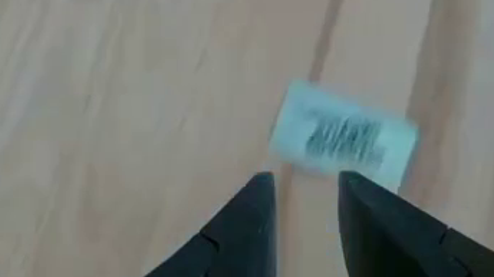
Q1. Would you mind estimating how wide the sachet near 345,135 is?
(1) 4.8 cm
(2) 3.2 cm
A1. (2)

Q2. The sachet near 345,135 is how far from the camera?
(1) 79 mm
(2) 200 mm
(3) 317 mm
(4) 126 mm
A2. (2)

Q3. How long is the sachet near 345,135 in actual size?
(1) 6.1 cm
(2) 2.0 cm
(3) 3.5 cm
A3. (1)

